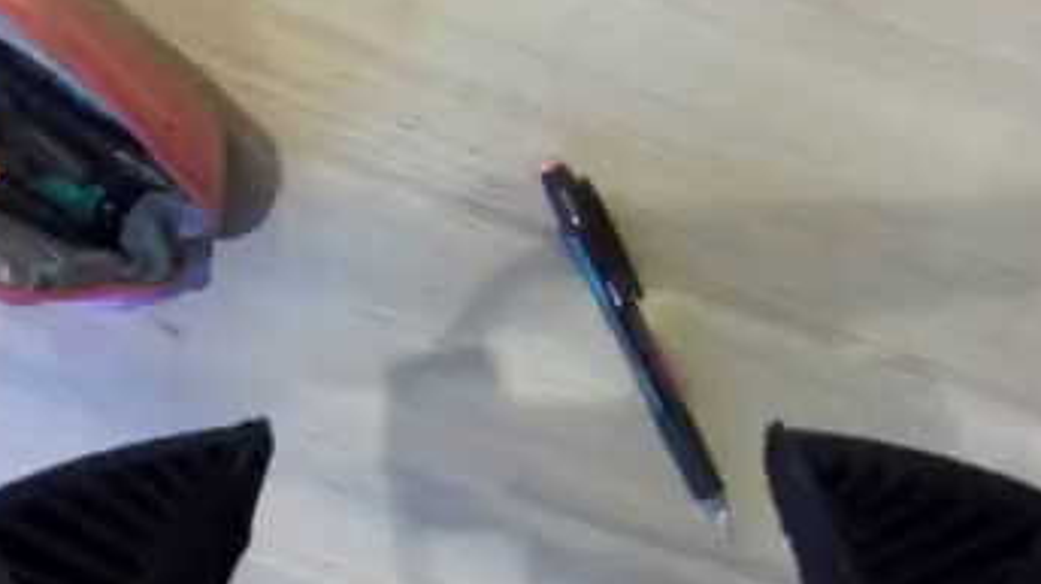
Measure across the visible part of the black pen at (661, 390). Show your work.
Actual size ≈ 13.9 cm
Edge pixels: (555, 165), (725, 523)
Size in pixels = sqrt((725 - 555)^2 + (523 - 165)^2) = 396 px
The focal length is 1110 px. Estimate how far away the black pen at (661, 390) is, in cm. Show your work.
Distance from the camera = focal length * actual size / size in pixels = 1110 * 13.9 / 396 = 39.0 cm
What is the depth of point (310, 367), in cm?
39.7
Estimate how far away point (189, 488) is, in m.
0.162
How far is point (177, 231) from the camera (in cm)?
36.5
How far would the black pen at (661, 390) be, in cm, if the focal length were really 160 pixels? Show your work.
Distance from the camera = focal length * actual size / size in pixels = 160 * 13.9 / 396 = 5.6 cm
